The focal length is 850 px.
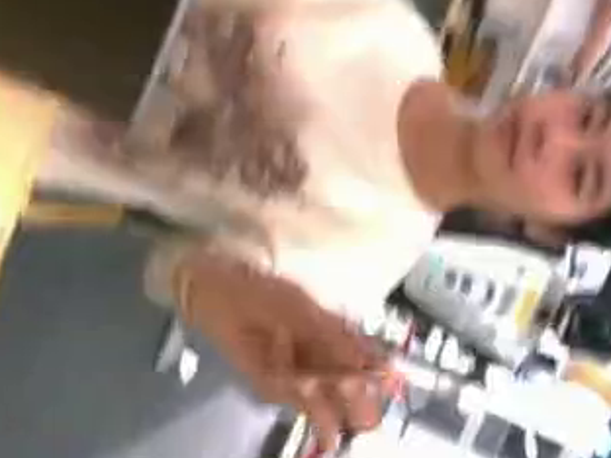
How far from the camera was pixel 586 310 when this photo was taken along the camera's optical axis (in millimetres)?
2035

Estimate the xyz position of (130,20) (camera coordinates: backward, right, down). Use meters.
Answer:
(-0.325, -0.066, -0.078)

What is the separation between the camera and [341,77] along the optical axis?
920 millimetres

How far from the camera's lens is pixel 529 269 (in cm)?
203.5

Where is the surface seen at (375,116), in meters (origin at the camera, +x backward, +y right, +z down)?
(-0.923, 0.072, -0.118)

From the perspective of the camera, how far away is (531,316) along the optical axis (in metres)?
2.045

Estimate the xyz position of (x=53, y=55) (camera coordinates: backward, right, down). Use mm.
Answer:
(-344, -101, -69)

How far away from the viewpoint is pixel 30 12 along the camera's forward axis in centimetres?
35.4

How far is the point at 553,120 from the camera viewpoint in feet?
2.678

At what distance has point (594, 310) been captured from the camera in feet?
6.663

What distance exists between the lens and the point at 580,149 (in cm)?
80.6

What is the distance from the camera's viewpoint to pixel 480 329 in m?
2.067
